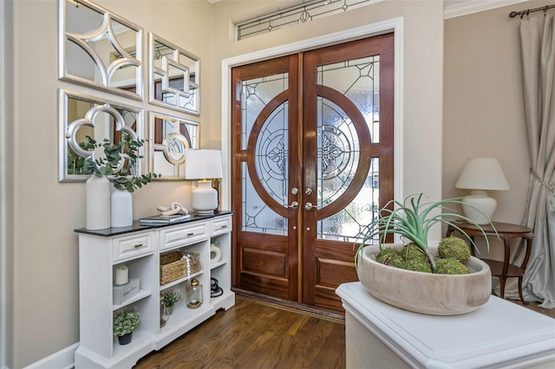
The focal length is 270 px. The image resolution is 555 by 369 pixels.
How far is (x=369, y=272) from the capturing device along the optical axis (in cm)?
73

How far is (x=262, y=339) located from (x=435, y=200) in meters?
1.73

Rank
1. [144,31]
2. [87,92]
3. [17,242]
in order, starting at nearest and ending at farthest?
[17,242]
[87,92]
[144,31]

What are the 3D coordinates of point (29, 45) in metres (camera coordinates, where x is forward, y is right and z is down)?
(1.59, -1.47, -0.83)

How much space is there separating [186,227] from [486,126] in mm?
3139

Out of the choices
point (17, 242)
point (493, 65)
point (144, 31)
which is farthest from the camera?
point (493, 65)

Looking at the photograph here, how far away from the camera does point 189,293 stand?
2.37 m

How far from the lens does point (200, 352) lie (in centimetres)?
192

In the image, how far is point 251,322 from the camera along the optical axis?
232 centimetres

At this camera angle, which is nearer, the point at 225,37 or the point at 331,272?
the point at 331,272

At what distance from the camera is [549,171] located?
2.51 m

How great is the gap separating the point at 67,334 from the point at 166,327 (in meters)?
0.61

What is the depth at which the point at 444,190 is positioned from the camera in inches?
119

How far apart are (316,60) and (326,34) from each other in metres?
0.23

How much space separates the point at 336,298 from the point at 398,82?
1.93m

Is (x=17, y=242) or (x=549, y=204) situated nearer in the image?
(x=17, y=242)

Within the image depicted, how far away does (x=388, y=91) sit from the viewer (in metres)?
2.22

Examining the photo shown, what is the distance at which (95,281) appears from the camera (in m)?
1.70

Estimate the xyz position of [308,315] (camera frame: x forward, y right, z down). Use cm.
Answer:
(244, 28, 120)

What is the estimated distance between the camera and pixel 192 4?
108 inches

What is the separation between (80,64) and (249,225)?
1961 millimetres

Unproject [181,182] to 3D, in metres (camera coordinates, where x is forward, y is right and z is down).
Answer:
(2.62, -0.94, -0.02)

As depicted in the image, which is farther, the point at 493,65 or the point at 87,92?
the point at 493,65
